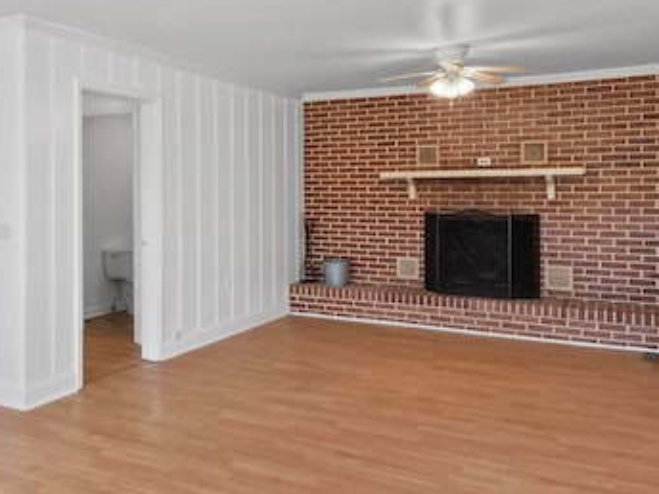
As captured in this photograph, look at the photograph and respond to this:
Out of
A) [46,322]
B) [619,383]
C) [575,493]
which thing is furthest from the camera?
[619,383]

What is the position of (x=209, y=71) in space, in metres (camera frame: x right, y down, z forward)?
(-1.02, -1.50, 5.67)

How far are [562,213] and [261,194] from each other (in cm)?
277

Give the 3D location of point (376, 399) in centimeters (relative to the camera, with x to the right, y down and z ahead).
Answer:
(27, 95, 454)

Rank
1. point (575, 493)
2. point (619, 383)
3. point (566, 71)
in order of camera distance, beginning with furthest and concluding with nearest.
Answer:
point (566, 71) → point (619, 383) → point (575, 493)

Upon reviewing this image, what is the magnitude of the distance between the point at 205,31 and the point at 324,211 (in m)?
3.45

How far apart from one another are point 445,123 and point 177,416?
13.7 ft

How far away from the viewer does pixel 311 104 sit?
7.46 m

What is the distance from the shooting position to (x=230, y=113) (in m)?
6.16

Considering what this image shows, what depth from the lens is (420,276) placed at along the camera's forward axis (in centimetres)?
714

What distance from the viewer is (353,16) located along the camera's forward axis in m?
4.04

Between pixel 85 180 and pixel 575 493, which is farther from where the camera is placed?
pixel 85 180

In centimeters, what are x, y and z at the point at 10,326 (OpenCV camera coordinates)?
(-197, 50, 403)

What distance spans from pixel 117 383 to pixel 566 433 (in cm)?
275

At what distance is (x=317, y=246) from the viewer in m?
7.58

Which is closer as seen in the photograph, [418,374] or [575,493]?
[575,493]

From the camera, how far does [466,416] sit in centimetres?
429

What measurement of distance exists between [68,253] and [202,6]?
1839 mm

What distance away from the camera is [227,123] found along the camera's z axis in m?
6.10

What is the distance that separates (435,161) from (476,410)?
3.16 metres

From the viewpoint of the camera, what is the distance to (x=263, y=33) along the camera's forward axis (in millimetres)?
4408

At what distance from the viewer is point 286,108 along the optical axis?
23.5 feet

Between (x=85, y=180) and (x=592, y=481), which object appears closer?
(x=592, y=481)
